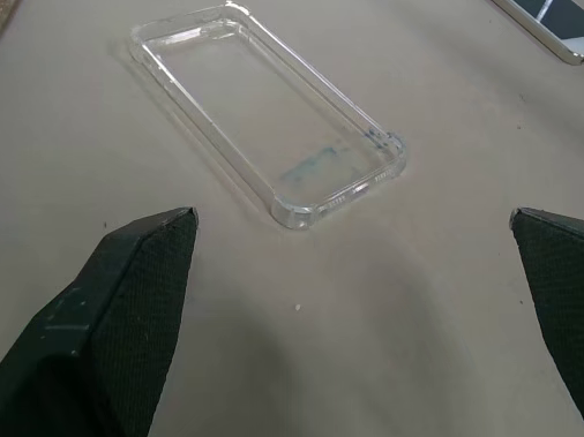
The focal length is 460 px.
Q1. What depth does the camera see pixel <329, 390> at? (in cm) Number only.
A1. 11.5

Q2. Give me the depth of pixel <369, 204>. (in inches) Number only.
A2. 6.1

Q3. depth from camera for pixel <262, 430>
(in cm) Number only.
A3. 10.6

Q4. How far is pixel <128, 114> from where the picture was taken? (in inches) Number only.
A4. 6.4

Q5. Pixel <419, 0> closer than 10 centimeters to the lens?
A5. nope

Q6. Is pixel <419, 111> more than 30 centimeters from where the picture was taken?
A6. nope

